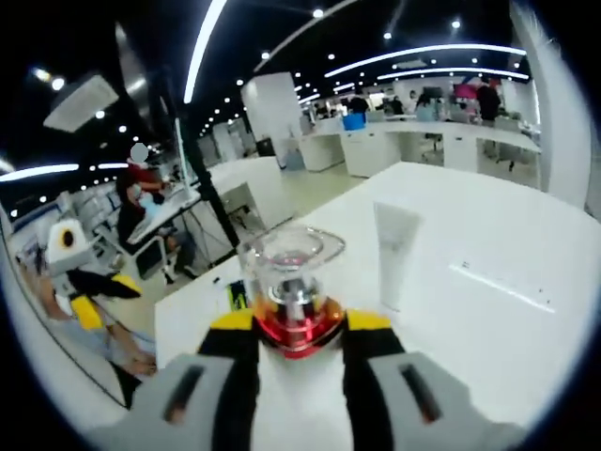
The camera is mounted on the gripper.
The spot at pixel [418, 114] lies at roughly 2.49 m from the camera.
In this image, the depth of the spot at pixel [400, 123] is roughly 2.53 m.
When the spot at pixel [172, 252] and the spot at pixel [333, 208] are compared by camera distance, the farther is the spot at pixel [172, 252].
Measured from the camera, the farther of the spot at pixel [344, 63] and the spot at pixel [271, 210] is the spot at pixel [344, 63].
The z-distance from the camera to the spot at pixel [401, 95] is 4.48 m.
